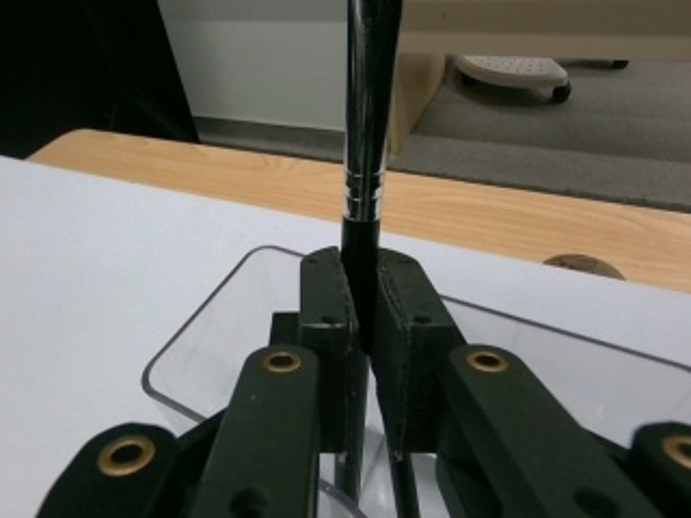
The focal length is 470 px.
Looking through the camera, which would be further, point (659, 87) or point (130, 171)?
point (659, 87)

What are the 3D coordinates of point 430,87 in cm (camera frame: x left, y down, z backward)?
(-30.7, -62.3, -172.3)

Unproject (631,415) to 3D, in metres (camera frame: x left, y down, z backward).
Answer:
(-0.071, 0.039, -0.120)

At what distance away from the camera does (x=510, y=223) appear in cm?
33.2

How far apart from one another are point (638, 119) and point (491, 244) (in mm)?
1521

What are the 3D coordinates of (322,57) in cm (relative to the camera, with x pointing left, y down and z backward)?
(6.8, -59.1, -136.9)

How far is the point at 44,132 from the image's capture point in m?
1.201

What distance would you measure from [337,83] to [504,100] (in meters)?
0.656

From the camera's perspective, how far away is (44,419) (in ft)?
0.748

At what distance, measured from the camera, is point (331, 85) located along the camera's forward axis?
141.9 centimetres

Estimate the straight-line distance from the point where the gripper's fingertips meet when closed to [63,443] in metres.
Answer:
0.192

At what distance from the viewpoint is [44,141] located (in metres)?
1.210

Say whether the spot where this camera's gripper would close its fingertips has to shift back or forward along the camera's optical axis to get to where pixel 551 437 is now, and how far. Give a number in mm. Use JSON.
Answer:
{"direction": "back", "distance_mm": 57}

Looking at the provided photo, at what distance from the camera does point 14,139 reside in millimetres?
1132

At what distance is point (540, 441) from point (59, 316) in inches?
11.92

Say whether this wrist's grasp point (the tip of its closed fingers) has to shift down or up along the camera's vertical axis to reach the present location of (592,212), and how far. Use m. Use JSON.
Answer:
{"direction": "up", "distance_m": 0.040}

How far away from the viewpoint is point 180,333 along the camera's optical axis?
0.426ft

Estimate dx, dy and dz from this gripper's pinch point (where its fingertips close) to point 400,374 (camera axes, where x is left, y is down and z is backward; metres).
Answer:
(-0.008, 0.010, 0.035)

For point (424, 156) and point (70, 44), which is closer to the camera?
point (70, 44)

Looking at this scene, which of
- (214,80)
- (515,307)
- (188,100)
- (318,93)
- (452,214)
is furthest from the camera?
(188,100)

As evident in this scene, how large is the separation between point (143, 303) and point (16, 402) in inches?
3.31

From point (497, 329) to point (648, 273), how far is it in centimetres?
20.7

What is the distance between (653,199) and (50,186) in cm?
134.9

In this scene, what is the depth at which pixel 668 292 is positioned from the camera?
252 millimetres

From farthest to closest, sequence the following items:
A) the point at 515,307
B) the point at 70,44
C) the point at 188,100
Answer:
the point at 188,100 → the point at 70,44 → the point at 515,307

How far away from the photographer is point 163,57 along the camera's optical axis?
1386 millimetres

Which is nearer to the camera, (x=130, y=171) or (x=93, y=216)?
(x=93, y=216)
